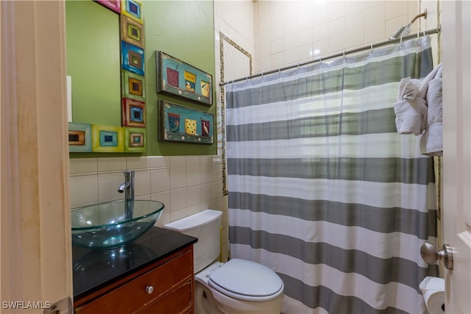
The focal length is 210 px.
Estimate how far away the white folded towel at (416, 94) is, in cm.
78.7
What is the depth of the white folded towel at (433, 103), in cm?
72.3
